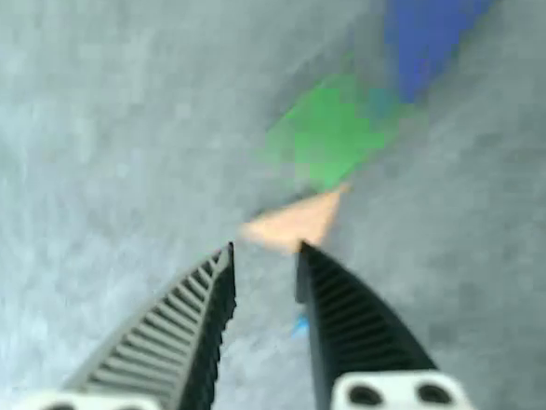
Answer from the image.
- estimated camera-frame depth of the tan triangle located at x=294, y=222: 167 mm.
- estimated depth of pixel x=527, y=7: 149 mm.
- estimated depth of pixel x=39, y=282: 190 mm.
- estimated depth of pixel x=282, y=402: 204 mm.
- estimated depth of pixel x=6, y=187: 180 mm.
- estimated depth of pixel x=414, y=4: 149 mm.
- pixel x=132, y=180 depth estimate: 177 mm.
